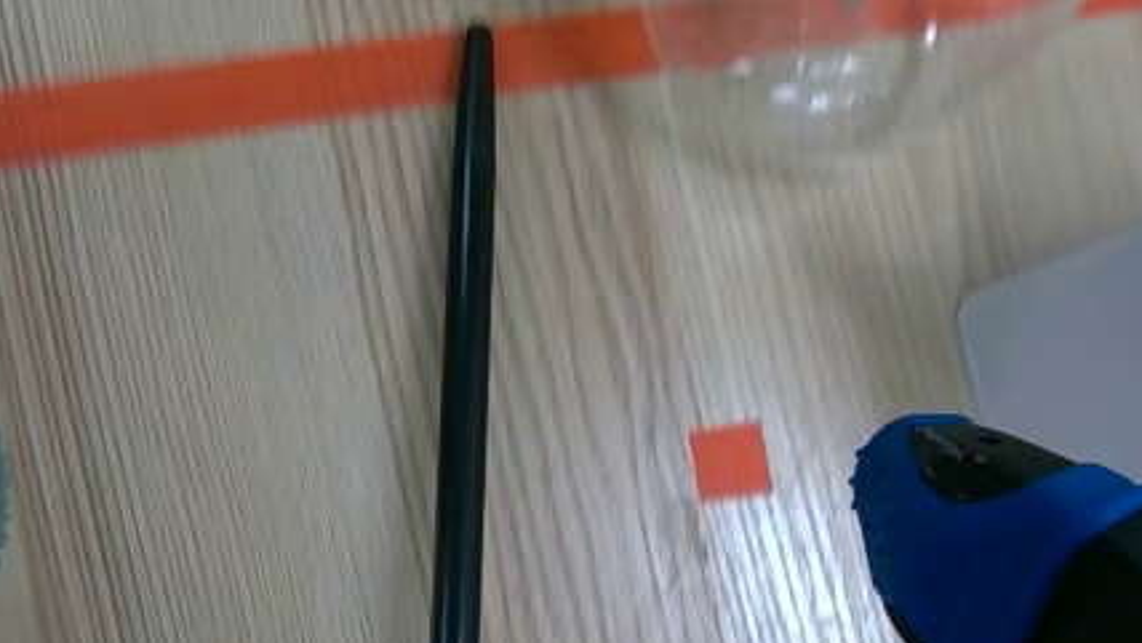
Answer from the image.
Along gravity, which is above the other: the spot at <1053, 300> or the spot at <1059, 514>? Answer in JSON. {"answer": "spot at <1059, 514>"}
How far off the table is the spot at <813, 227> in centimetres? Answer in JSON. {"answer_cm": 0.0}
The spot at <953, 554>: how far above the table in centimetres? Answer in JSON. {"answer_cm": 16.9}
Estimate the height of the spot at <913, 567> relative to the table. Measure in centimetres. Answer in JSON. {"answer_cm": 16.2}
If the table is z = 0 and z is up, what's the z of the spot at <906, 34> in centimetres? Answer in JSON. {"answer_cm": 6.4}
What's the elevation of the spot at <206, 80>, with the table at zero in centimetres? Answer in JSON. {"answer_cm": 0.0}
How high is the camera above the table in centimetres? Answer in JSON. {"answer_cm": 25.9}
